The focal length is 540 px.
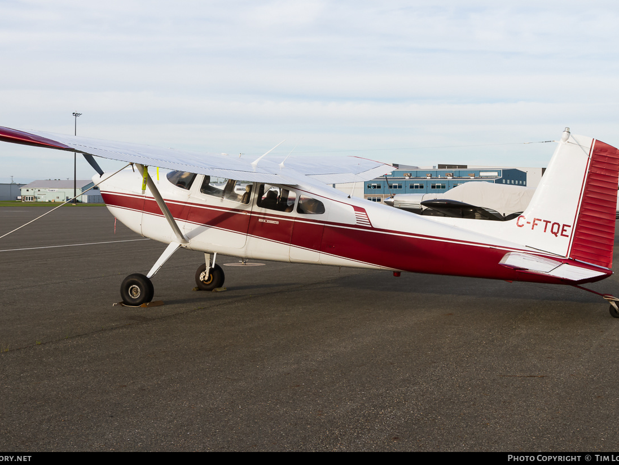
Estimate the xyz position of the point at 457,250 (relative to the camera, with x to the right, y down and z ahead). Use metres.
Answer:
(2.15, 0.26, 7.85)

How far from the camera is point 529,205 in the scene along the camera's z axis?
25.5 ft

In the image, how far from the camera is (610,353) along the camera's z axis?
601 centimetres

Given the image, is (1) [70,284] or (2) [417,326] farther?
(1) [70,284]

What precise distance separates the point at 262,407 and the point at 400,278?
27.2ft

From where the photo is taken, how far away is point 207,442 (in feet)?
12.0

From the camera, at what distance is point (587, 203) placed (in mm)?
7462

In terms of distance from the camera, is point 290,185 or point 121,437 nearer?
point 121,437

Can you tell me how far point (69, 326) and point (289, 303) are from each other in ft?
11.2

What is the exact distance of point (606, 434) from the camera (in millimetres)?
3865

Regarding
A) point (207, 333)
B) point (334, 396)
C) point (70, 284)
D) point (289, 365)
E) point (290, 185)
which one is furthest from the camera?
point (70, 284)

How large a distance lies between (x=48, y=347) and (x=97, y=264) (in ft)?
26.0

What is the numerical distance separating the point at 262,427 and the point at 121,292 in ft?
16.8

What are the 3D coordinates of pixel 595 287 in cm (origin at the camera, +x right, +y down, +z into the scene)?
(566, 109, 1077)

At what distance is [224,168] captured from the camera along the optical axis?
781 centimetres

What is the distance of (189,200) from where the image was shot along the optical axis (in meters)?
9.02

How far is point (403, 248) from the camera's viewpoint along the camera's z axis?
8104mm

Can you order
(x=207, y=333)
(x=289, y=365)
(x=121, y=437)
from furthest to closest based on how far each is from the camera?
1. (x=207, y=333)
2. (x=289, y=365)
3. (x=121, y=437)

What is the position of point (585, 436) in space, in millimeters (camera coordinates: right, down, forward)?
(1941, 1434, 3831)

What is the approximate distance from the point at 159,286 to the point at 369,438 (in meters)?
7.51

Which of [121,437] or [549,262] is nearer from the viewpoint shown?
[121,437]

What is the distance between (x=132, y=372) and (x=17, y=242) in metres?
16.2

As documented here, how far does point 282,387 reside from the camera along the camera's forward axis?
15.8 ft
